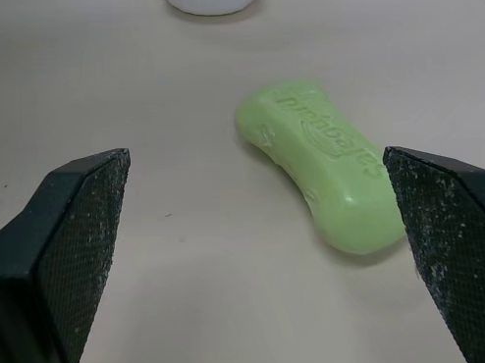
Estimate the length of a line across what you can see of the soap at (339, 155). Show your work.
Real size ≈ 3.6 cm
Edge pixels: (300, 188), (364, 136)
Apparent size = √((364 - 300)² + (188 - 136)²) = 82 px
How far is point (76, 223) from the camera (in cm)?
6.8
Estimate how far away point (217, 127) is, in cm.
19.5
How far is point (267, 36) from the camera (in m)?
0.248
